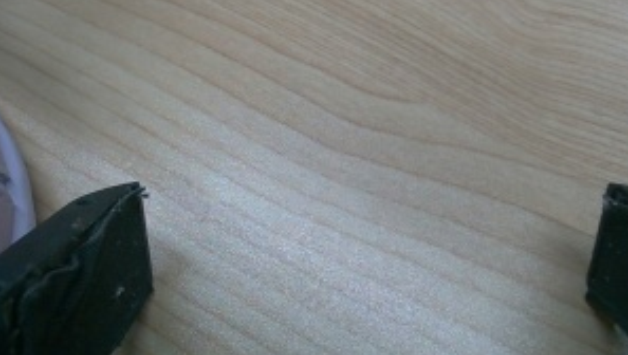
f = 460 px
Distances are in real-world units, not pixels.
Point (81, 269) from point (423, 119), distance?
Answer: approximately 8 cm
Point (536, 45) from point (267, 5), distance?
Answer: approximately 8 cm
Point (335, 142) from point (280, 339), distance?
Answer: approximately 5 cm
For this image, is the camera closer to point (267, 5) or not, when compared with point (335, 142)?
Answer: no
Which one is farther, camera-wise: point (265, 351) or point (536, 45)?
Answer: point (536, 45)
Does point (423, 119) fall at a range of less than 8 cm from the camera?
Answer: no
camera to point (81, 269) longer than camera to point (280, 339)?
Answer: no
